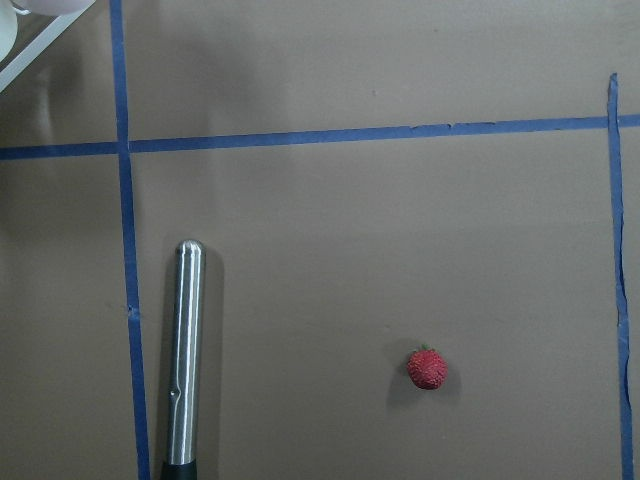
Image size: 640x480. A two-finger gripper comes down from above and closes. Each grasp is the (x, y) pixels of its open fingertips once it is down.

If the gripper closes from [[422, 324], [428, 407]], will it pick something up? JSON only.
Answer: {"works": true}

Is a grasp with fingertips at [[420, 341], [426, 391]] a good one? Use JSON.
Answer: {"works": true}

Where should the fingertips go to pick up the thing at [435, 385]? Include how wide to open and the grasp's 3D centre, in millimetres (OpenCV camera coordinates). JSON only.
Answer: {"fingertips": [[399, 386], [449, 345]], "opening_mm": 51, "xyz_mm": [83, 99, 373]}

